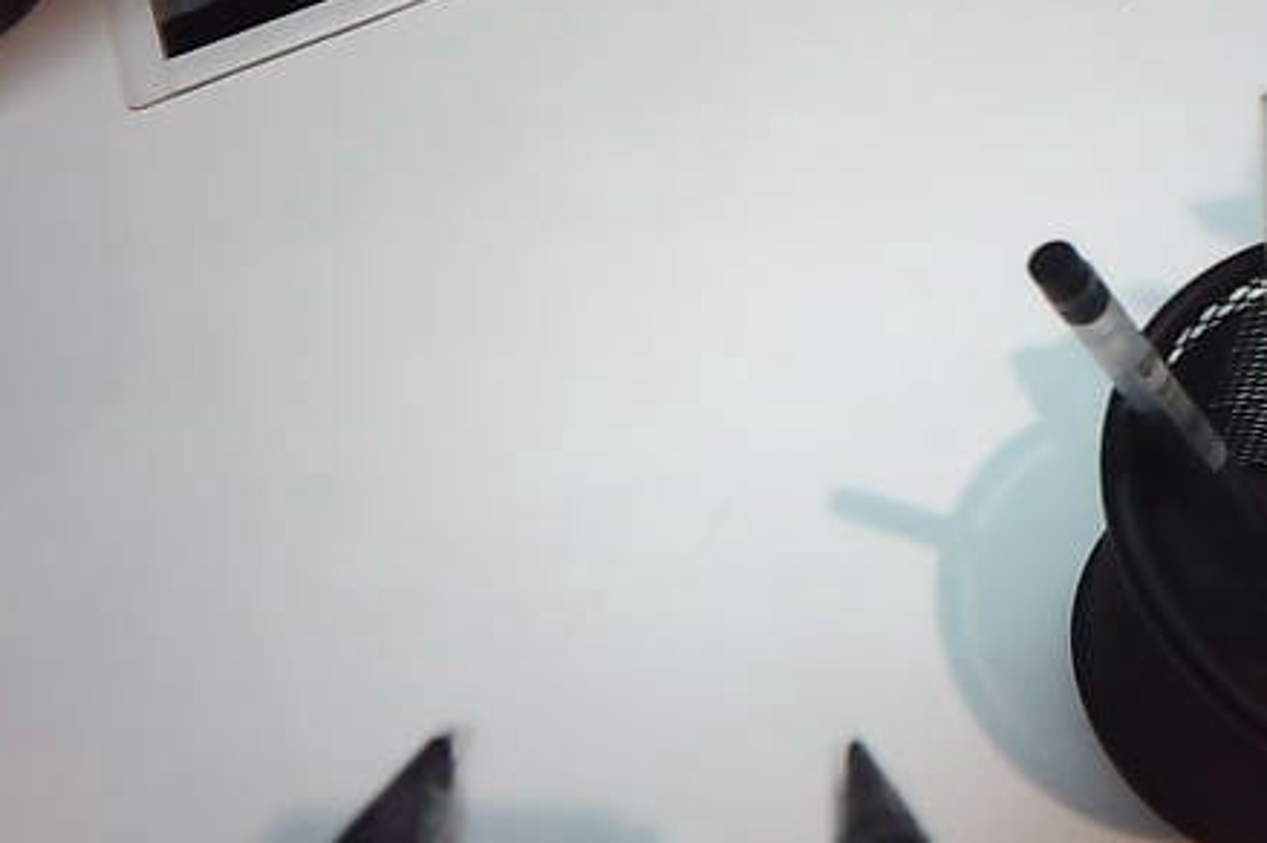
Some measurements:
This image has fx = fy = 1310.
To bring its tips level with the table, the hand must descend 18.7 cm.
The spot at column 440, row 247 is 0.0 cm above the table.
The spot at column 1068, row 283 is 13.4 cm above the table.
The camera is 28.6 cm above the table.
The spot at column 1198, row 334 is 9.0 cm above the table.
